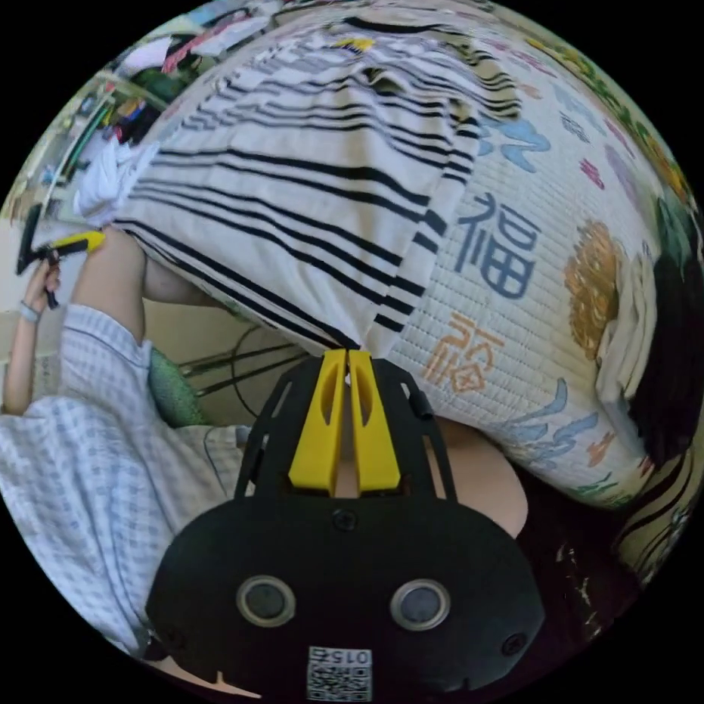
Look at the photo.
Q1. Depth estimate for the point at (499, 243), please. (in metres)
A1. Looks like 0.120 metres.

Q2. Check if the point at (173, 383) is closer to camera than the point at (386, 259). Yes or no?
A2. No.

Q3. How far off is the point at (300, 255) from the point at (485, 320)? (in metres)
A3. It comes to 0.143 metres.

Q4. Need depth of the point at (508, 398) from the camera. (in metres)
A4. 0.136 metres or so.

